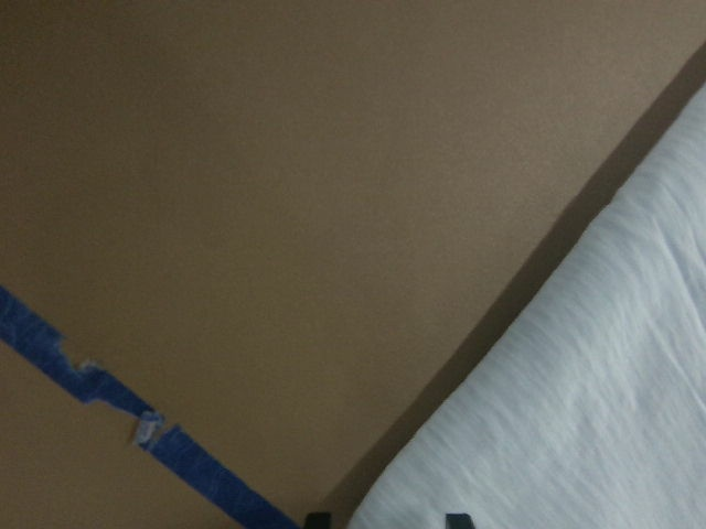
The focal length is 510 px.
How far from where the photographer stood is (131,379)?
0.453ft

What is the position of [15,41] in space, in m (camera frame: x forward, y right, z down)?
(0.122, -0.081, -0.054)

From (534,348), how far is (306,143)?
0.097 m

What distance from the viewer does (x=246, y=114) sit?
0.464 ft

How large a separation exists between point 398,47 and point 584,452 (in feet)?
0.472

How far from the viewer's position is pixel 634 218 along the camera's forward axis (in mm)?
174

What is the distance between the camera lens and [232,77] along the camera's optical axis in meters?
0.139

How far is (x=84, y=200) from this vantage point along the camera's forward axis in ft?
0.427

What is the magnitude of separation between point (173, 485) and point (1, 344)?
0.059 m

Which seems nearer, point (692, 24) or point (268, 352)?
point (268, 352)

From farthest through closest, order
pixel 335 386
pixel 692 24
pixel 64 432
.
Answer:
pixel 692 24, pixel 335 386, pixel 64 432

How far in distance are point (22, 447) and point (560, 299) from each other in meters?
0.162

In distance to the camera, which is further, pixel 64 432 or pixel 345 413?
pixel 345 413

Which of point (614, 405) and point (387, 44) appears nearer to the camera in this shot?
point (387, 44)

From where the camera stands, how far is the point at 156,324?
0.139m

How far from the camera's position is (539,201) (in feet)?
0.582

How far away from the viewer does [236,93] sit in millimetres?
140

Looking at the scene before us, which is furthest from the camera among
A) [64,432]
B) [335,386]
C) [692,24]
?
[692,24]

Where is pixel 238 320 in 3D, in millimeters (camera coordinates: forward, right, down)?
(146, -33, 15)

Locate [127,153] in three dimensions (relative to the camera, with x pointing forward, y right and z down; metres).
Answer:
(0.132, -0.058, -0.029)

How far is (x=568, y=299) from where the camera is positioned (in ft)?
0.557

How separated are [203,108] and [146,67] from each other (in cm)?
1.7

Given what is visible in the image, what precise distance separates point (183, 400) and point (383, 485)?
0.214 feet
